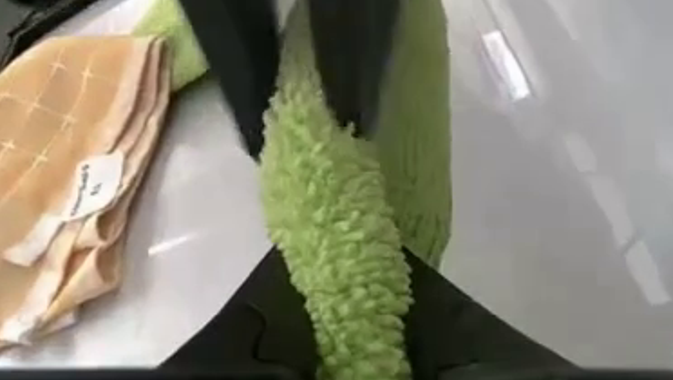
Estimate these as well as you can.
Which is the far one, the spot at pixel (427, 339) or the green towel near (322, 230)? Reply in plain English.
Answer: Comparing the spot at pixel (427, 339) with the green towel near (322, 230), the object at greater depth is the green towel near (322, 230).
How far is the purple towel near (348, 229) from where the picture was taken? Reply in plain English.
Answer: I can't find the purple towel in this picture.
how far away is the spot at pixel (379, 270) from the camera in this shot
Reply in plain English.
Answer: The camera is separated from the spot at pixel (379, 270) by 3.3 in.
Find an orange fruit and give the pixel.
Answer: This image doesn't seem to have an orange fruit in it.
